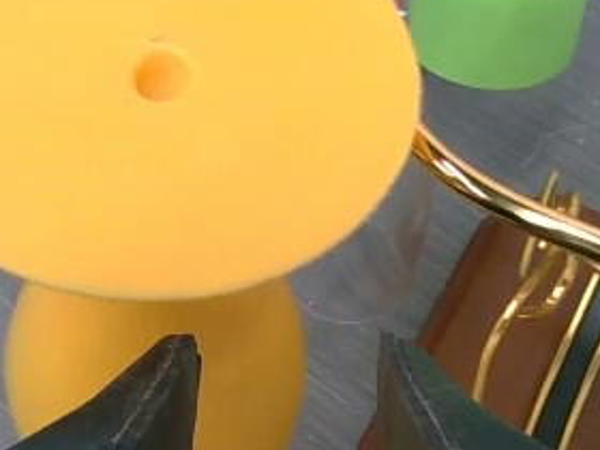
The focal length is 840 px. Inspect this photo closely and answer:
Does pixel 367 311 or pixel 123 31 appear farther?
pixel 367 311

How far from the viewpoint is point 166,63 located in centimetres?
12.4

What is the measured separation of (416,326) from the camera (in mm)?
413

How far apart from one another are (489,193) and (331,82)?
0.091 feet

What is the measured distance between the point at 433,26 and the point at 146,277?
0.970 ft

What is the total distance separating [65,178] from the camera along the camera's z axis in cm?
10.8

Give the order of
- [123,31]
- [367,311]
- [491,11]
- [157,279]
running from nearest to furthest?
[157,279] < [123,31] < [491,11] < [367,311]

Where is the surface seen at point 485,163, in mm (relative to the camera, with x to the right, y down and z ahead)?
(105, -34, 479)

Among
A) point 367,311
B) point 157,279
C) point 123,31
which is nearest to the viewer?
point 157,279

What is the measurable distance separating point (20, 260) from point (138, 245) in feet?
0.047

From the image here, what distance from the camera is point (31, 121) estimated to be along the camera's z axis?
11.3cm

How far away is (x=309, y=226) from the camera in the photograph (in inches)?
4.29

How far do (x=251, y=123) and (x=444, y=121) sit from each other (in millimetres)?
395

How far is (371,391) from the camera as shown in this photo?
1.281 ft

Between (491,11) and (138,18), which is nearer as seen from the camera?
(138,18)

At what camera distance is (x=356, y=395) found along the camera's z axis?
0.389m

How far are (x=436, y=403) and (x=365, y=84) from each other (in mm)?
46

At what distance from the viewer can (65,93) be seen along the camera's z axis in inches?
4.57

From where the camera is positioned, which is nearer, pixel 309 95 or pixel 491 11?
pixel 309 95

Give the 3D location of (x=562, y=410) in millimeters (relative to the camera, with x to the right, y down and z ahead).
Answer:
(111, 78, 353)

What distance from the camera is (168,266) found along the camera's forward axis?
0.104 meters

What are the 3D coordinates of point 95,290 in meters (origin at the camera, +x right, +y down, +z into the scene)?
(-0.025, 0.008, 0.101)
